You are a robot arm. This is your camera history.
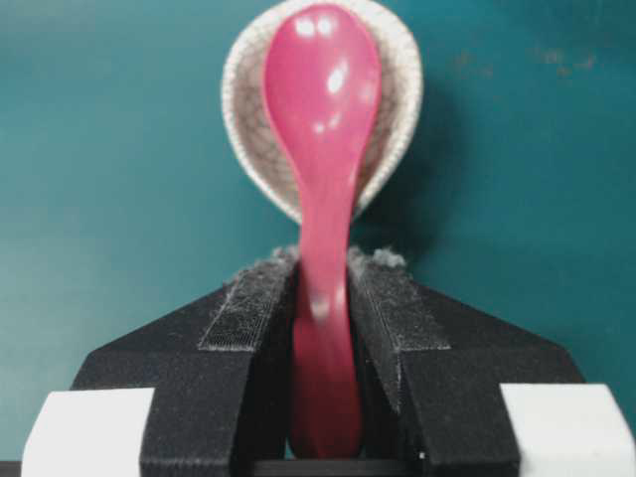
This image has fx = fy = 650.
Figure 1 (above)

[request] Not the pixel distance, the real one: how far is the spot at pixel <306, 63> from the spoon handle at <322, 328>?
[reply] about 9 cm
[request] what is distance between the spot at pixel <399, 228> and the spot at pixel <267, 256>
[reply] about 4 cm
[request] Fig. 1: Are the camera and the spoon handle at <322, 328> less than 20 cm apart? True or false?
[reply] true
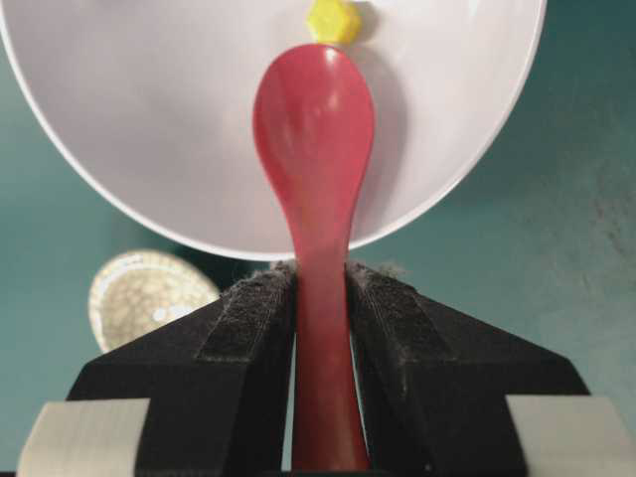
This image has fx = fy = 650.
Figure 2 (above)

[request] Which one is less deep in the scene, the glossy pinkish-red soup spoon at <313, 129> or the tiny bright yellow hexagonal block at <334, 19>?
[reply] the glossy pinkish-red soup spoon
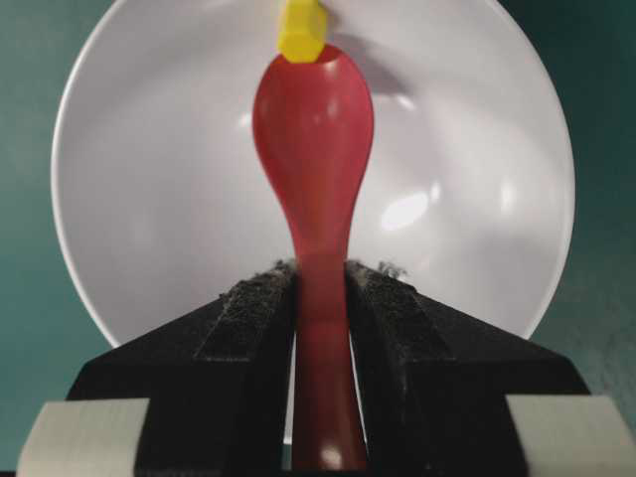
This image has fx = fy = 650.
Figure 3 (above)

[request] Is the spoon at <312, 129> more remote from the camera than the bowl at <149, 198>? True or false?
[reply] false
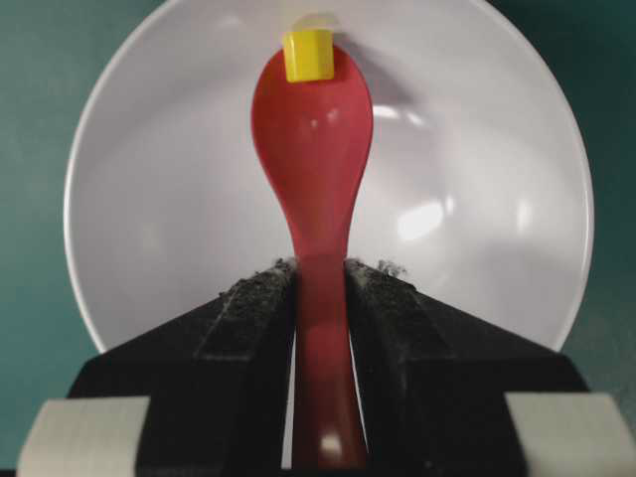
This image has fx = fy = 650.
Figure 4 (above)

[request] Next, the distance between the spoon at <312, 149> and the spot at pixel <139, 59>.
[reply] about 6 cm
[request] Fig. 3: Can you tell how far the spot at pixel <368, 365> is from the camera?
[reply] about 12 cm
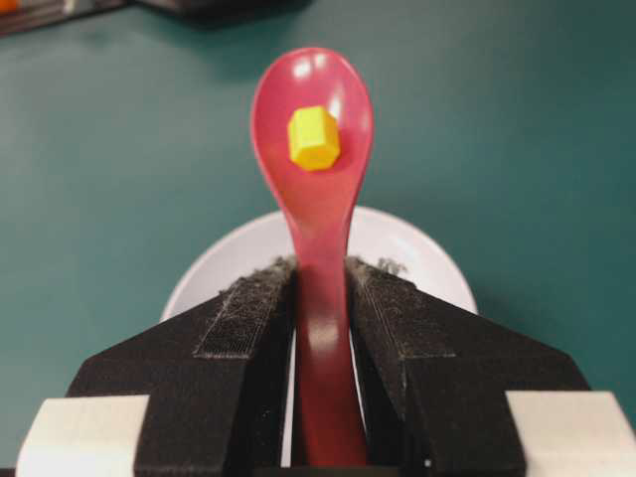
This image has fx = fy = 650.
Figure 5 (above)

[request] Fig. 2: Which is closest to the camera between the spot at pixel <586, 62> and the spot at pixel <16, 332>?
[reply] the spot at pixel <586, 62>
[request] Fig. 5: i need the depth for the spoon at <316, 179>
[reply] about 16 cm
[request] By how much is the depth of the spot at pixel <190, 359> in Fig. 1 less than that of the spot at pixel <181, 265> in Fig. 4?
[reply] 12 cm
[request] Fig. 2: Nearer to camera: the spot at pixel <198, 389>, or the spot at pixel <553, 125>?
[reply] the spot at pixel <198, 389>
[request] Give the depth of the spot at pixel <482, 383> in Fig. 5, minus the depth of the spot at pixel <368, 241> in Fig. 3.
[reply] -15 cm
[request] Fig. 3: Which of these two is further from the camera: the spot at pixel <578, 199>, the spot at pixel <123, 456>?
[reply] the spot at pixel <578, 199>
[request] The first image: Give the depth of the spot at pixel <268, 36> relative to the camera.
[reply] about 21 cm
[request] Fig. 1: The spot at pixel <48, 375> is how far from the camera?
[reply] about 8 cm
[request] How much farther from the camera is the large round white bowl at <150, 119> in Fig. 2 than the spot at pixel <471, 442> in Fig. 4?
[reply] 13 cm
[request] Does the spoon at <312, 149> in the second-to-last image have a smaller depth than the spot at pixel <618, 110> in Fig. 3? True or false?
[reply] true
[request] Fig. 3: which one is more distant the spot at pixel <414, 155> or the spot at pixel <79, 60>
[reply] the spot at pixel <414, 155>
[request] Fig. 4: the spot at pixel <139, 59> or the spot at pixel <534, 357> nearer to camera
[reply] the spot at pixel <534, 357>
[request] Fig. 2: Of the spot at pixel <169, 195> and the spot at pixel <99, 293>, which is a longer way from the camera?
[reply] the spot at pixel <99, 293>
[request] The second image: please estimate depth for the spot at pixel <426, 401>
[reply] about 8 cm
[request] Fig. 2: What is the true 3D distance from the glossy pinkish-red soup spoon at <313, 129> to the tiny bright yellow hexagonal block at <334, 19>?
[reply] about 5 cm
